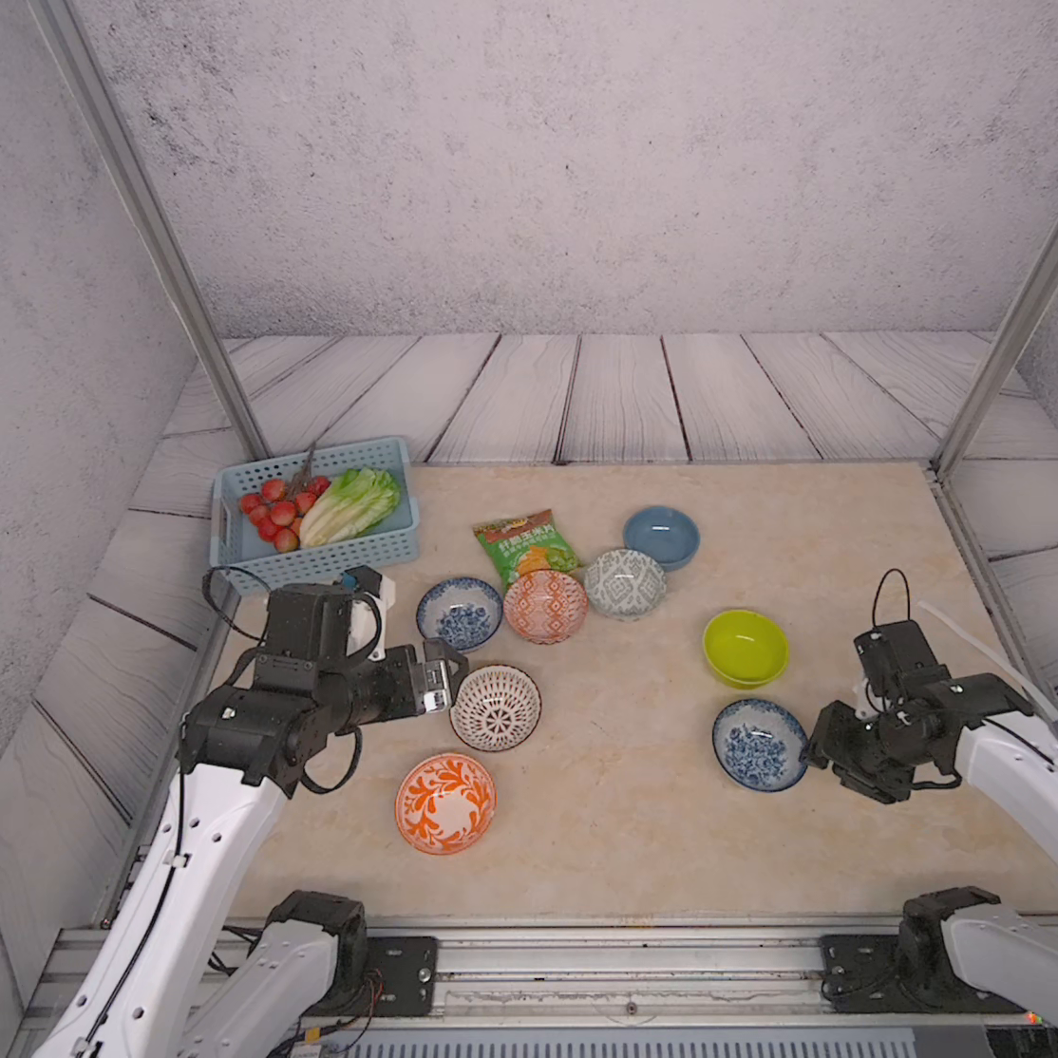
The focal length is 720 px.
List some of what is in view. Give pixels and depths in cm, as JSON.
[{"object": "white brown lattice bowl", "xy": [496, 709], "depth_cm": 93.0}, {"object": "grey green patterned bowl", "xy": [625, 583], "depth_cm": 106.3}, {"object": "red patterned bowl", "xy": [542, 605], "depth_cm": 103.7}, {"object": "green lettuce head", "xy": [358, 500], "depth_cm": 110.6}, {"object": "orange floral bowl", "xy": [444, 803], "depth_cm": 85.4}, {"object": "green snack bag", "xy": [533, 542], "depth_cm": 107.7}]
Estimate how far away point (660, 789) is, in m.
0.881
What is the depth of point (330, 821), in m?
0.855
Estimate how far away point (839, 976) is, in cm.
73.9
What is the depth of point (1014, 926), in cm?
58.7
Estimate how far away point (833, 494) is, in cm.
120.2
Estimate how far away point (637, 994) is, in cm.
73.7
